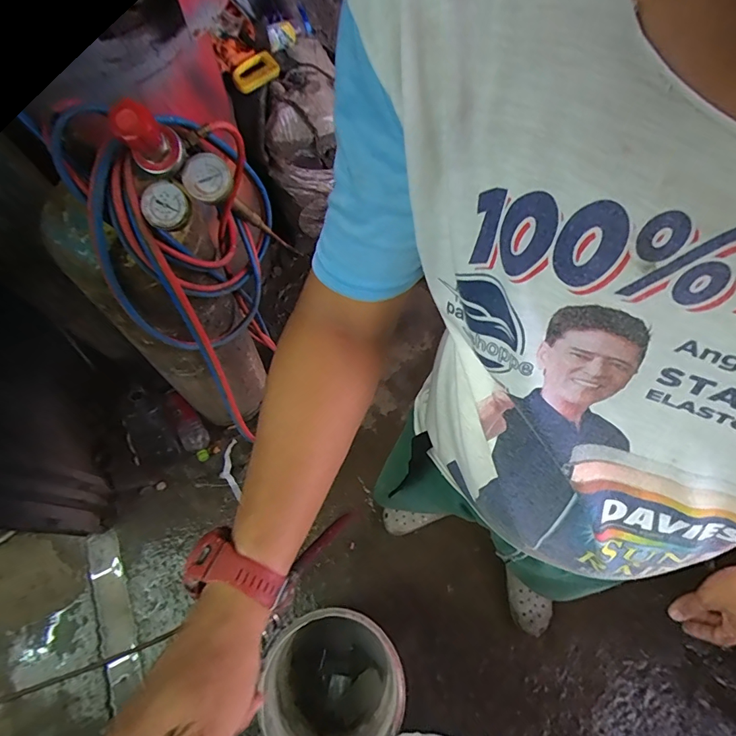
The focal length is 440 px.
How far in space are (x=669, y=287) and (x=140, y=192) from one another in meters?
0.674

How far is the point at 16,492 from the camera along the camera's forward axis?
3.155ft

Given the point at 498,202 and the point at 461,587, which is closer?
the point at 498,202

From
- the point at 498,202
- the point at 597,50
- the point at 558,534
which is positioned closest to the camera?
the point at 597,50

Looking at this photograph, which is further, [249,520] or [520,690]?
[520,690]

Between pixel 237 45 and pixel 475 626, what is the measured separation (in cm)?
169.8

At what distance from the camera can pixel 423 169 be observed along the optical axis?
0.242 metres

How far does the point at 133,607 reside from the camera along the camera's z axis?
120.5 centimetres

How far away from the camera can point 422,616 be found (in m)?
1.217

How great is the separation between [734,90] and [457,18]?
11.3cm

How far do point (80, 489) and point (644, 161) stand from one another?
54.78 inches

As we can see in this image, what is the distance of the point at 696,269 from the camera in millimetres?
190

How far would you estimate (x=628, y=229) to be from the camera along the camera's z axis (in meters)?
0.196

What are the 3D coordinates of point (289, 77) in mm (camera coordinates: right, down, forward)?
(-222, -819, 1237)

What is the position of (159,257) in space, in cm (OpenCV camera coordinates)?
(-32.6, -17.3, 68.7)

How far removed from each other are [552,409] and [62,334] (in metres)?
1.337

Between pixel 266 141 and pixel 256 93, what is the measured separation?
12.1cm

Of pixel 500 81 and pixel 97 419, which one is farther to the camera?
pixel 97 419

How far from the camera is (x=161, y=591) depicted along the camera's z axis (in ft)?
3.985

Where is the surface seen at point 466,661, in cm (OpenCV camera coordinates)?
(26.7, 79.4, 119.0)

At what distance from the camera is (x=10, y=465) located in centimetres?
91.9

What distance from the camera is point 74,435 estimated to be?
1.459 meters

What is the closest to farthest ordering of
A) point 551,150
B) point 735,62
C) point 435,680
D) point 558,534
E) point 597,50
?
1. point 735,62
2. point 597,50
3. point 551,150
4. point 558,534
5. point 435,680
